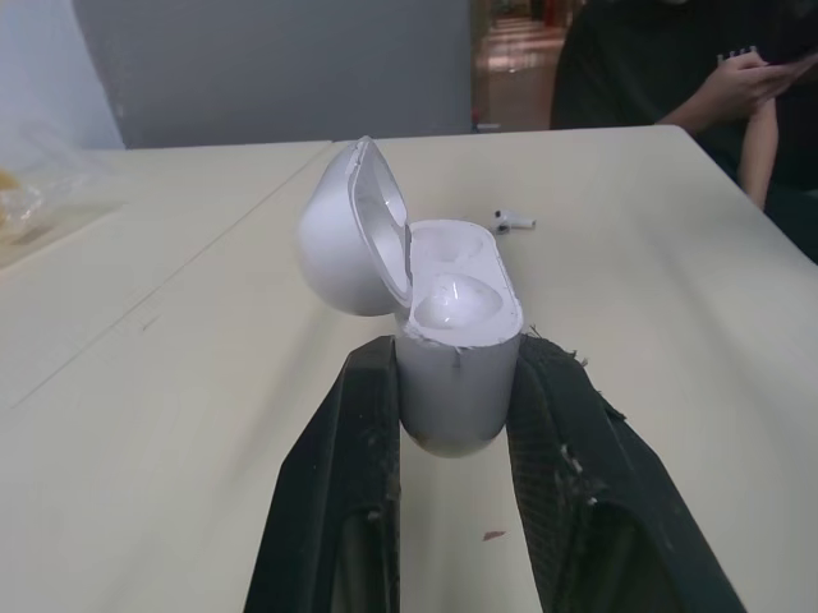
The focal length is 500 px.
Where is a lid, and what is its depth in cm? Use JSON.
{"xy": [353, 229], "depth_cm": 7.7}
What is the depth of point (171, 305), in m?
0.298
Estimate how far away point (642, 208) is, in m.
0.349
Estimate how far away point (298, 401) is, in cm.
21.8
